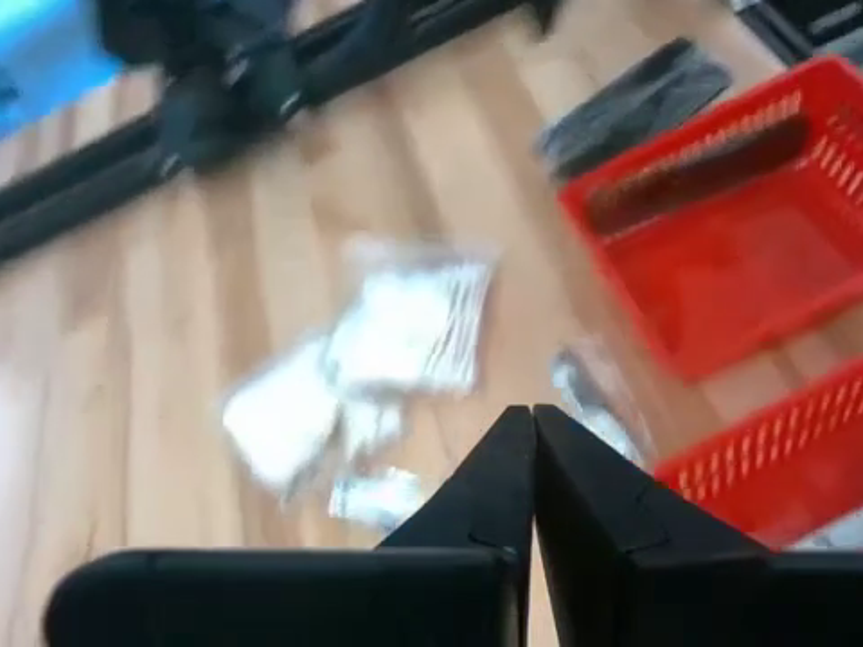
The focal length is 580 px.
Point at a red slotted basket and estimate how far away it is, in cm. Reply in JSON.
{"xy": [747, 263], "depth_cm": 30.6}
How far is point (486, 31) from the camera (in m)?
0.453
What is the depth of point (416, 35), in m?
0.452
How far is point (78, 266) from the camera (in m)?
0.468
